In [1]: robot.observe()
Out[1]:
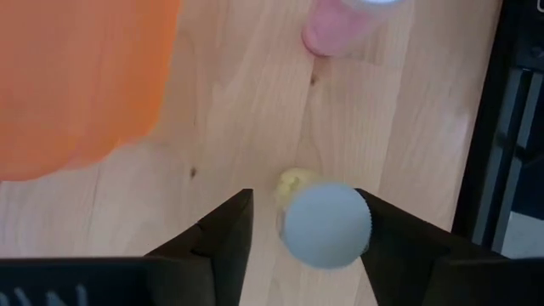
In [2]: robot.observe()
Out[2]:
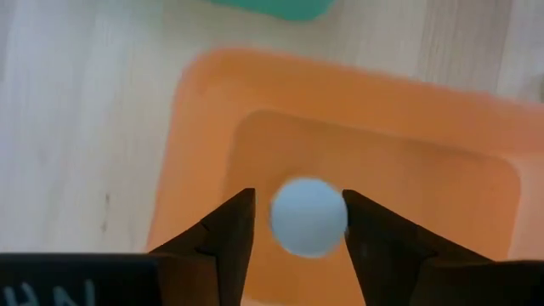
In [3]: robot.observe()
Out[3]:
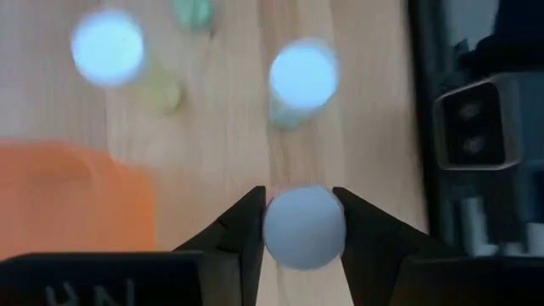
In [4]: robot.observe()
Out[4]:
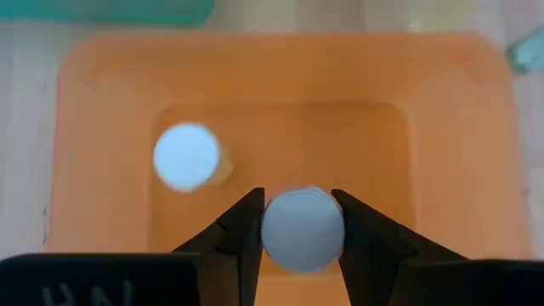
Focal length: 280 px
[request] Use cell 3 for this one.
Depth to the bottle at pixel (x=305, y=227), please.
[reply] About 8.5 centimeters.
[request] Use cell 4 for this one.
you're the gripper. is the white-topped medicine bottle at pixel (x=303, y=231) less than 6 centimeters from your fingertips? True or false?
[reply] true
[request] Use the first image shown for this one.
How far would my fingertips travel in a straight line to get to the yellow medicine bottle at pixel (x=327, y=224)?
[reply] About 2.7 centimeters straight-line.
